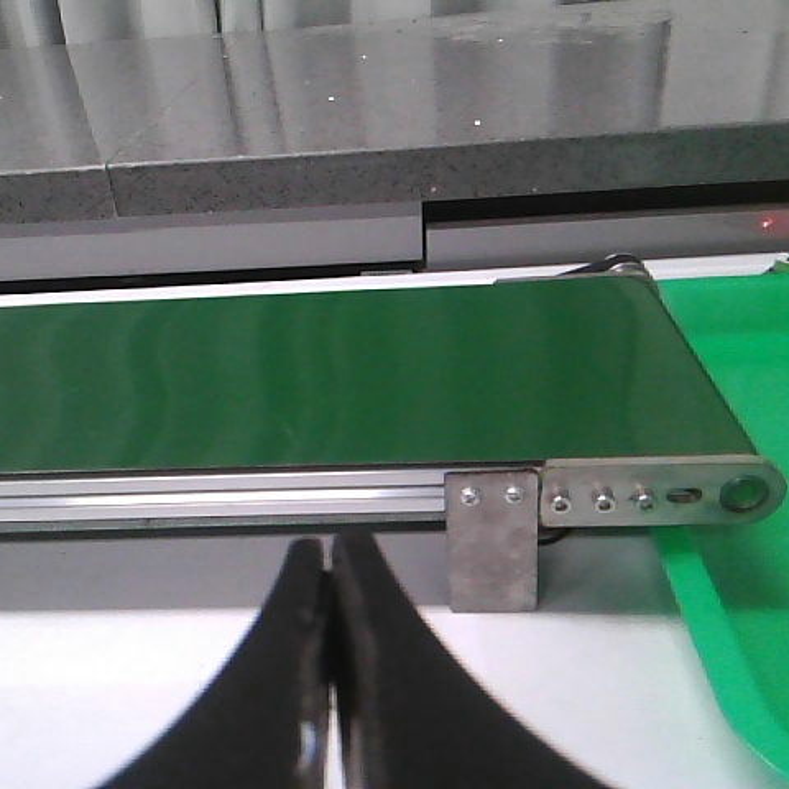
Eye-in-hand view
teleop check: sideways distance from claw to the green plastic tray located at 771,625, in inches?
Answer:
Approximately 6.2 inches to the right.
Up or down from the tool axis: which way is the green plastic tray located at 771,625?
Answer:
Move the gripper down.
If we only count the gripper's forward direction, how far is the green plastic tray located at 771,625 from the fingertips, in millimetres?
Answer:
141 millimetres or so.
